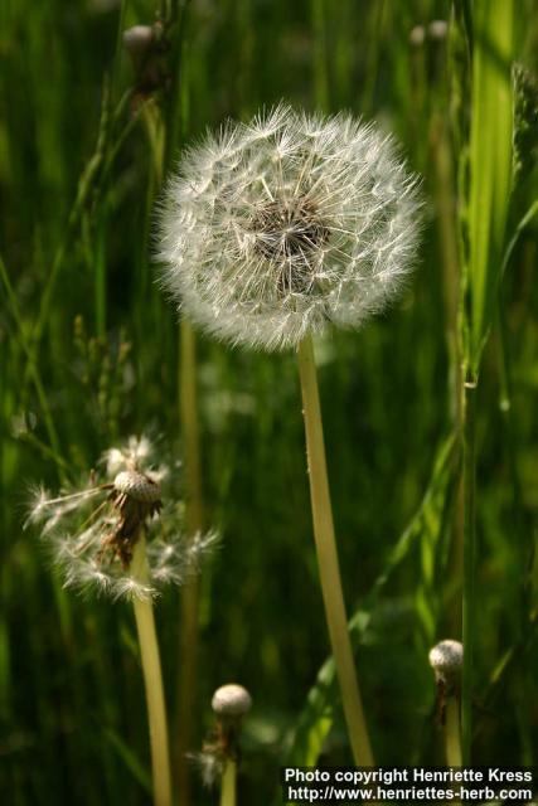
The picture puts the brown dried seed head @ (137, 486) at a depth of 0.29 m.
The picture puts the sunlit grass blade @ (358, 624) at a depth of 0.33 m.
